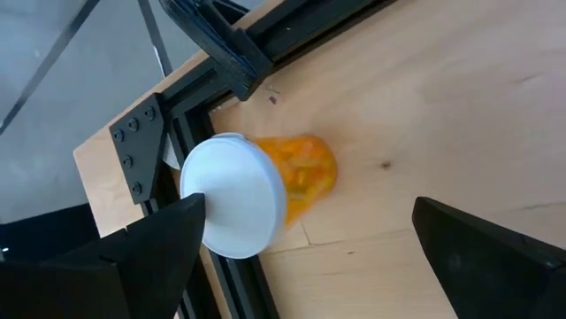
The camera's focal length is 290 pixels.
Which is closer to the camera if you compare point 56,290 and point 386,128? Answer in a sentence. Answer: Of the two, point 56,290 and point 386,128, the one nearest the camera is point 56,290.
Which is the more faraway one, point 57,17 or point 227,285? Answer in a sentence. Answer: Seen from the camera, of point 57,17 and point 227,285 the further one is point 57,17.
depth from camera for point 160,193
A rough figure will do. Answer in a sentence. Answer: The picture puts point 160,193 at a depth of 208 millimeters.
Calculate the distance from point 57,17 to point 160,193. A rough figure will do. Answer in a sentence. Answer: Point 57,17 and point 160,193 sit about 2383 millimeters from each other.
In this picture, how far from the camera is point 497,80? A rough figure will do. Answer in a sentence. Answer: The scene depth at point 497,80 is 113 millimeters.
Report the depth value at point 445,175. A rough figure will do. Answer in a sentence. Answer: In this image, the depth of point 445,175 is roughly 128 millimeters.
